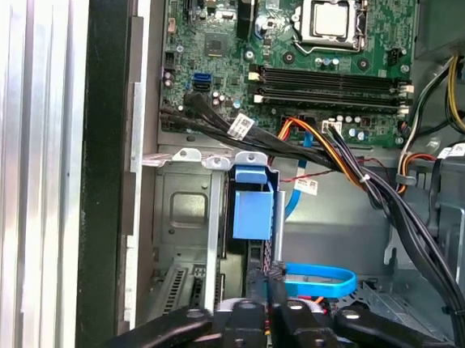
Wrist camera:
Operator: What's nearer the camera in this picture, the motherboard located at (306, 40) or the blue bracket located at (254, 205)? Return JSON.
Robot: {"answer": "blue bracket"}
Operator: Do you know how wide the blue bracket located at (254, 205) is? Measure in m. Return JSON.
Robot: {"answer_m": 0.021}
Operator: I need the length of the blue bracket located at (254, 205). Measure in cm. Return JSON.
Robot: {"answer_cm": 3.9}
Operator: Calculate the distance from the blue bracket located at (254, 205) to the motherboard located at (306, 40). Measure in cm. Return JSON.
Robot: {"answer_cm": 20.0}
